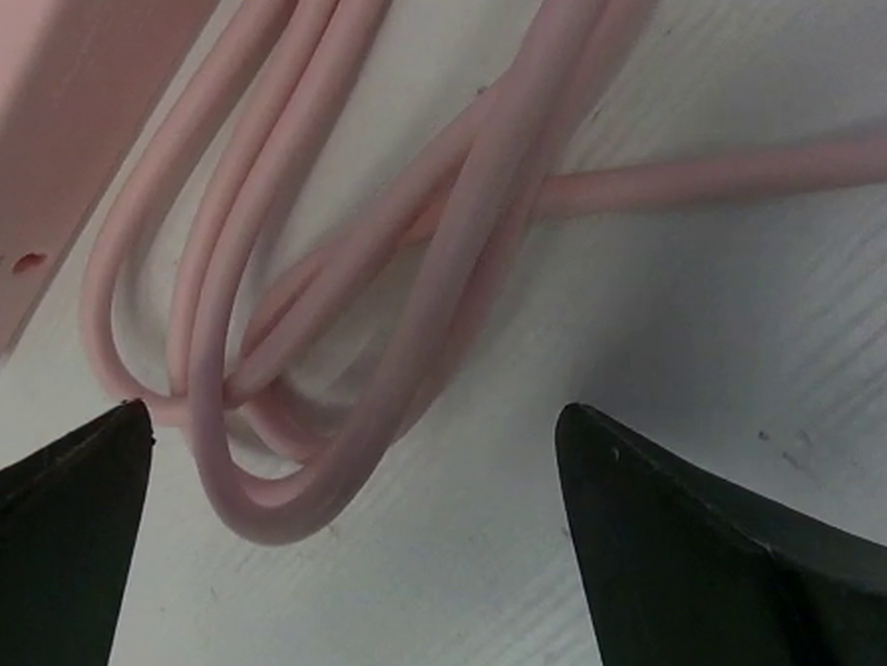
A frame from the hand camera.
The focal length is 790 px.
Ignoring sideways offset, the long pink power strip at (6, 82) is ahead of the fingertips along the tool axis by 4.3 centimetres.
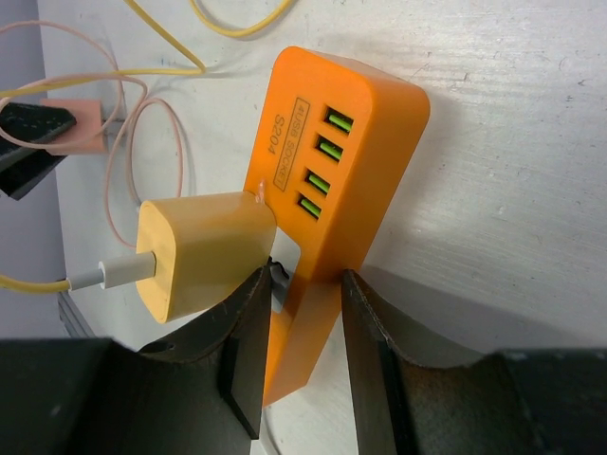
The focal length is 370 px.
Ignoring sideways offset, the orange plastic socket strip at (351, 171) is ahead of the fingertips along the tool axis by 0.7 centimetres.
